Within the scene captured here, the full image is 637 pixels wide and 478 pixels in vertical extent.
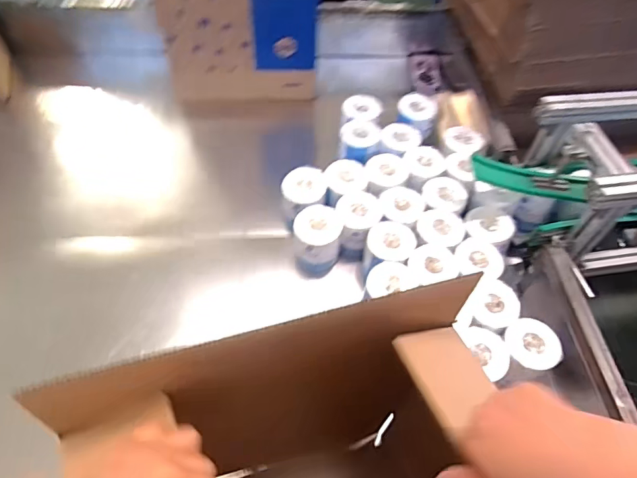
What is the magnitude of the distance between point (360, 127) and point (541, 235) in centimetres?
50.2

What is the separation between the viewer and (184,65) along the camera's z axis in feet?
4.145

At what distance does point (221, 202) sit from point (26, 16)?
2.839ft

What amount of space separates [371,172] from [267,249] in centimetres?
30.3

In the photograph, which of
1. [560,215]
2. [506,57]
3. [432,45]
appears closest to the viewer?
[560,215]

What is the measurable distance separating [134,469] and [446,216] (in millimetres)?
826

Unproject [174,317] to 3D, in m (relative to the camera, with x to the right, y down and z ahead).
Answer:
(-0.323, 0.175, 1.035)

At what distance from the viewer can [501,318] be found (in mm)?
881

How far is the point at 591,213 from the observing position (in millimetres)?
919

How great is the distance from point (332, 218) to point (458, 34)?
2.646 feet

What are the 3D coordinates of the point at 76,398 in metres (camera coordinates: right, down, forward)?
(-0.190, 0.125, 0.363)

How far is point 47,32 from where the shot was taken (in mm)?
1587

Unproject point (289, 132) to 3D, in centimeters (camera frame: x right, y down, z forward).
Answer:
(-9.4, -34.1, 147.7)

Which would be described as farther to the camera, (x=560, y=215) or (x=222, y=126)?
(x=222, y=126)

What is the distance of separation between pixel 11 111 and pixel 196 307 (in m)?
0.904

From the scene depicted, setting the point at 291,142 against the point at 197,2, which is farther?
the point at 291,142

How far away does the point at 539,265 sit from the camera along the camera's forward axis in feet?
3.137

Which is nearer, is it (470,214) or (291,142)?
(470,214)

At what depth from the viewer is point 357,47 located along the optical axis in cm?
156.0

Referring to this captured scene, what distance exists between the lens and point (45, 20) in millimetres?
1549

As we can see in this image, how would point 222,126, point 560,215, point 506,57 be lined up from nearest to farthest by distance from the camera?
point 560,215
point 506,57
point 222,126

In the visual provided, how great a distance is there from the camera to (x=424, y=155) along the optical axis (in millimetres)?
1131

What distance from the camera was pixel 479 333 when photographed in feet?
2.822
